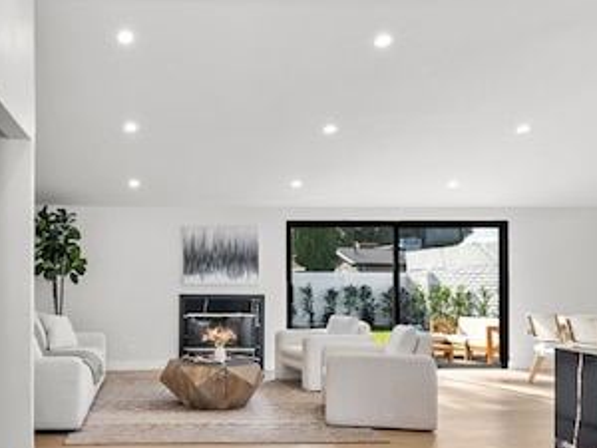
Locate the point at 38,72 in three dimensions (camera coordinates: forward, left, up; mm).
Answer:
(5755, 2161, 1270)

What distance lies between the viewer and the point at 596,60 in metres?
6.51

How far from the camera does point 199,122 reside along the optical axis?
22.7 feet

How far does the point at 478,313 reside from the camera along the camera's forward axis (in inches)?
391

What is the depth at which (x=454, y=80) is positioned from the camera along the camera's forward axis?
6571 millimetres

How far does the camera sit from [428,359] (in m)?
5.66

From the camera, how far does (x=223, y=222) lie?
9.31 m

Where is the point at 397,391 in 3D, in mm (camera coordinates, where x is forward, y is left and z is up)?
(5515, -724, -1271)

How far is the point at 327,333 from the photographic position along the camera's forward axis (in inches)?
315

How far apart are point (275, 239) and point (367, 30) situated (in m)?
4.15

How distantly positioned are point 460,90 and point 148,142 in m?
2.98

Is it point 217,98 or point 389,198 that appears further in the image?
point 389,198

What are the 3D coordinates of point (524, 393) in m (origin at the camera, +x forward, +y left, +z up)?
(7.65, -2.24, -1.74)

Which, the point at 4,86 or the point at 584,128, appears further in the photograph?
the point at 584,128

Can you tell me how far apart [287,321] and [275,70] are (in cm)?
418

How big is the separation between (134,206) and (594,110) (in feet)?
17.0

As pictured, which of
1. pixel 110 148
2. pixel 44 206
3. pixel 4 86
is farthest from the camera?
pixel 44 206

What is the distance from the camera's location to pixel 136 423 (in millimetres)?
5311

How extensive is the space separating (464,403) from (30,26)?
5156 mm

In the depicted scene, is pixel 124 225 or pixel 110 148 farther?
pixel 124 225

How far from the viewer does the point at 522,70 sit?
21.4 feet

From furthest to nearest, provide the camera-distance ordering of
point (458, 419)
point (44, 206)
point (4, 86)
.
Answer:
point (44, 206) → point (458, 419) → point (4, 86)

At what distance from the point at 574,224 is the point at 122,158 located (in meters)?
6.08
